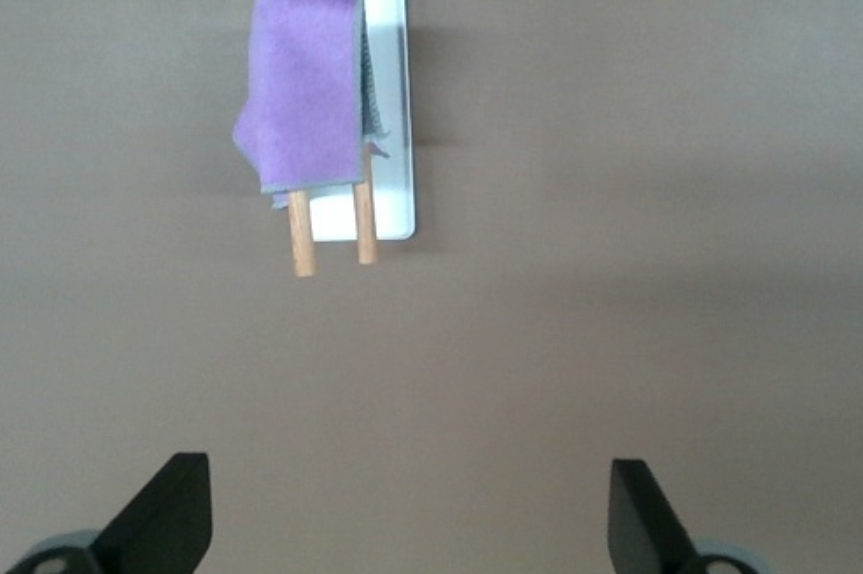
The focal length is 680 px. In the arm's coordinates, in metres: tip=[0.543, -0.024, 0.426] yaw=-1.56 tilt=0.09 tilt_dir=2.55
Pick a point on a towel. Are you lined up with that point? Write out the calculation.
Towel: at (307, 118)
Where the gripper would land: (467, 233)
Error right in the picture ≈ -0.099 m
Error up in the picture ≈ 0.098 m
Picture right, in the arm's axes = (cos(yaw), sin(yaw)) = (cos(-1.56), sin(-1.56)) = (0.011, -1.000)
Picture up, in the arm's axes = (-sin(yaw), cos(yaw)) = (1.000, 0.011)
Move = error right × picture right + error up × picture up = -0.099 × (0.011, -1.000) + 0.098 × (1.000, 0.011) = (0.097, 0.100) m
Goal = tip + move = (0.543, -0.024) + (0.097, 0.100) = (0.640, 0.076) m
Distance to move = √(0.097² + 0.100²) = 0.139 m
Lined up (within 0.02 m)? 0.139 ≥ 0.02, so no
